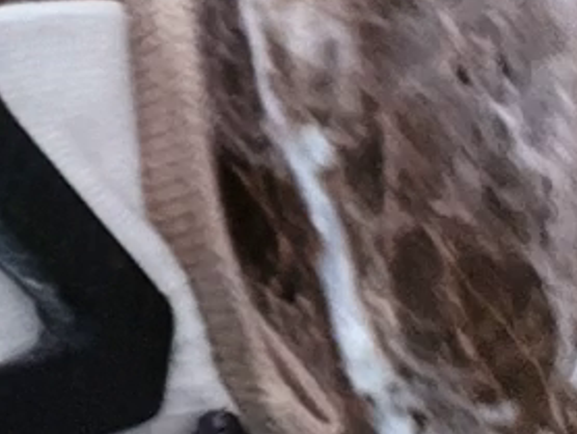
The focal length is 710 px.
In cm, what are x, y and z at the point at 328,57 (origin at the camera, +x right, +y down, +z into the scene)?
(0.5, -1.7, 7.6)

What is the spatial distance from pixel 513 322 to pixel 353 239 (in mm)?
20

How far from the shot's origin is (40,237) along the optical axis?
0.199ft

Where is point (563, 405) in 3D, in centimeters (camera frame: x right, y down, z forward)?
(2.8, 1.8, 6.6)

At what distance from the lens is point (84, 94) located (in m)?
0.076

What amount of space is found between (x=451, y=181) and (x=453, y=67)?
1.1 centimetres

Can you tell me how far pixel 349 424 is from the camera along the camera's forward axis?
0.272 feet

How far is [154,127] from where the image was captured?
0.084m

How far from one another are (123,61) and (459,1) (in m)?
0.039

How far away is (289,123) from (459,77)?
22mm

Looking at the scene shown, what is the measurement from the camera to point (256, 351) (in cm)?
8.5

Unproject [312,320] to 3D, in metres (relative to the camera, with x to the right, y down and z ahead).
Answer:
(0.003, 0.012, 0.084)

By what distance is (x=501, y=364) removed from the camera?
70 mm

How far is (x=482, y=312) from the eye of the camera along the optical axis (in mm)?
70

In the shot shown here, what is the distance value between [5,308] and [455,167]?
47 millimetres

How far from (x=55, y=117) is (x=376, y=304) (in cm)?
4.1

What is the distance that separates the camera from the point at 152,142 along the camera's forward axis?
0.084 meters

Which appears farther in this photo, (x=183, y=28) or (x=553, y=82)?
(x=183, y=28)

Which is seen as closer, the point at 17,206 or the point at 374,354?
the point at 17,206

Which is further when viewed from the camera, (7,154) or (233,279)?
(233,279)

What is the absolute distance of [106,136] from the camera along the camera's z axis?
0.258 feet
